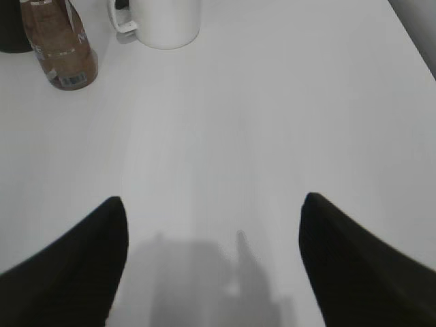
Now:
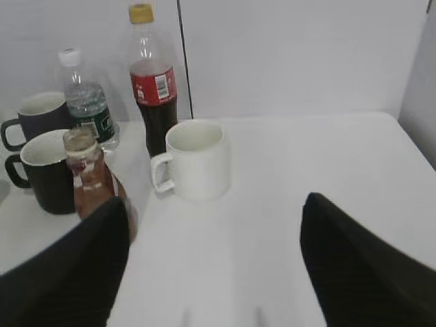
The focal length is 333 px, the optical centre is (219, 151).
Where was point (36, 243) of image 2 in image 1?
out of view
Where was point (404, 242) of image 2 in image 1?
[365, 89]
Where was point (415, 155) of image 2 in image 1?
[390, 15]
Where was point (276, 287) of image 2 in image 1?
[240, 123]
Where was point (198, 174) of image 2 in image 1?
[163, 12]
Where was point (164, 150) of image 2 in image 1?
out of view
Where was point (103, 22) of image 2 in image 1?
out of view
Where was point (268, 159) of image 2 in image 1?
[240, 12]
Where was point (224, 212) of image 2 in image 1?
[191, 59]
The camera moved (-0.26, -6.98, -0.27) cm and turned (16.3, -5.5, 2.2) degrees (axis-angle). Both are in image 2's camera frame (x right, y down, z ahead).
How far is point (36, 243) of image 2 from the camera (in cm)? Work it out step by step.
Match in image 1: out of view, so can't triangulate
Depth ≈ 40.4 cm
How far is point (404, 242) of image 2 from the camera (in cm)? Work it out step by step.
Match in image 1: (365, 89)
Lens distortion: small
With the camera's turn undone = (365, 89) rotated by (-16.3, 5.5, -2.2) degrees = (402, 178)
Disparity in y = 178 - 242 = -64 px
Pixels from centre = 178 - 151 = 27 px
Depth = (focal length * move down - pixels from centre * move ahead) / disparity = (333 * (-6.98) - 27 * (-0.27)) / (-64) = (-2324.34 - (-7.29)) / (-64) = -2317.05 / (-64) = 36.2 cm
